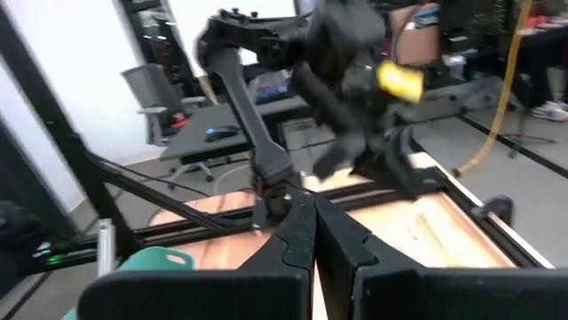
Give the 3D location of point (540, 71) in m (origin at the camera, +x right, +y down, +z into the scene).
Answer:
(2.086, -0.731, 2.359)

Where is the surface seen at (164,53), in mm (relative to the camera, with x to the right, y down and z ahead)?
(-1487, -1260, 3396)

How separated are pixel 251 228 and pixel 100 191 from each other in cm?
32.4

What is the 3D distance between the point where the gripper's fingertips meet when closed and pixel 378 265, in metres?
0.051

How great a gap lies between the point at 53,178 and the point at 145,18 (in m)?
2.004

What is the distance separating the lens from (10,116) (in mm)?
2058

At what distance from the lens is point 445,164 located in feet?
7.241

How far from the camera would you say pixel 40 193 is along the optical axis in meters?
2.153

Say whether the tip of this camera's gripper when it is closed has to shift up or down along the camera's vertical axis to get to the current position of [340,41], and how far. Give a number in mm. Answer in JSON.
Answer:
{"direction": "up", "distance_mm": 139}

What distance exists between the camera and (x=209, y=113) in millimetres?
1435

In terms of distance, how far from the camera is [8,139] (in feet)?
6.509

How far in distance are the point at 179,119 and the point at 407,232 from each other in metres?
2.662

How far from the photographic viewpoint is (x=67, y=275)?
199.4 cm

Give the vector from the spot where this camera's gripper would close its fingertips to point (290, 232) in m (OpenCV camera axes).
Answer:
(-0.010, 0.000, -0.035)

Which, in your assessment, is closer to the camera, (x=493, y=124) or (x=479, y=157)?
(x=479, y=157)

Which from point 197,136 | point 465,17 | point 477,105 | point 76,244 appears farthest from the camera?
point 477,105

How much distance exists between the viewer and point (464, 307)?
0.114 ft

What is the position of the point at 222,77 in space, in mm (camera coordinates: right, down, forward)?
(-131, -160, 559)

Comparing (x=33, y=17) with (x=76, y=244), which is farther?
(x=33, y=17)

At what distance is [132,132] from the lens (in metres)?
3.261

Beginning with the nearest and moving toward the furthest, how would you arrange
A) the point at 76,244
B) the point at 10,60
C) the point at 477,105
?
the point at 10,60, the point at 76,244, the point at 477,105

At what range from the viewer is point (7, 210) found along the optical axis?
24.92 inches

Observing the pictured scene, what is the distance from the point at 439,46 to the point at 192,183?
241.7 cm

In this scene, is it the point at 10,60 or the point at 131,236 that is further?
the point at 131,236

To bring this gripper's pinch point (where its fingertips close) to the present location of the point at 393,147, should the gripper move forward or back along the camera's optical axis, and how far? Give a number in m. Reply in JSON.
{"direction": "forward", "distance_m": 0.213}

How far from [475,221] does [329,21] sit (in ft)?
1.511

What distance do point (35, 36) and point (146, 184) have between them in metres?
3.005
